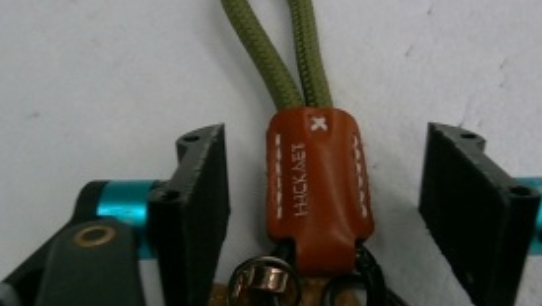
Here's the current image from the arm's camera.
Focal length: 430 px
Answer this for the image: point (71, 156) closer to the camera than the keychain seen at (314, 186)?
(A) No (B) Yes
A
